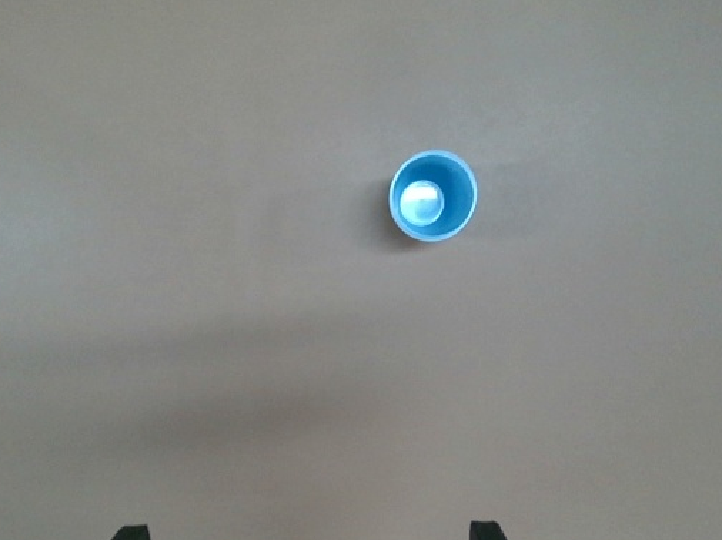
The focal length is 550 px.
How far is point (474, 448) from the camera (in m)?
0.646
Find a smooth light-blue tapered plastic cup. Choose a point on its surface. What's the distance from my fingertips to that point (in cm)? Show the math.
Where the fingertips would meet: pixel (311, 533), depth ≈ 16.4 cm
Smooth light-blue tapered plastic cup: pixel (434, 187), depth ≈ 58.5 cm
Ahead = object depth − fingertip depth = 58.5 − 16.4 = 42.1 cm
Right of the fingertips ≈ 10.3 cm
Down from the fingertips ≈ -21.4 cm
Total distance = √(ahead² + right² + down²) = √(42.1² + 10.3² + (-21.4)²) = 48.3 cm
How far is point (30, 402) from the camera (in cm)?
66.4
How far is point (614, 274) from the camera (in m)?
0.604
